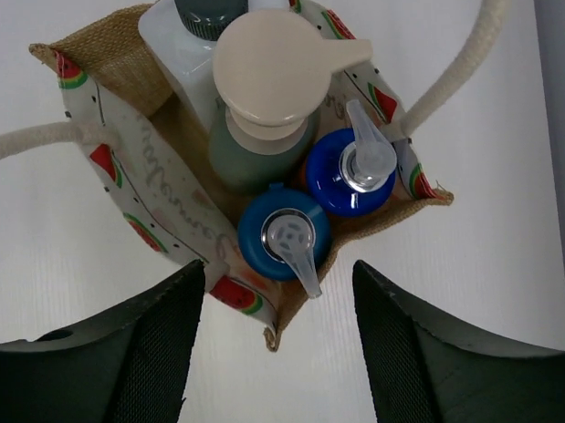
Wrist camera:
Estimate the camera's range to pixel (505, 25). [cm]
37.4
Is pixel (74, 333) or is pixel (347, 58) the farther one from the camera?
pixel (347, 58)
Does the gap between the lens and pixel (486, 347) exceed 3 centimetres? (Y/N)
Y
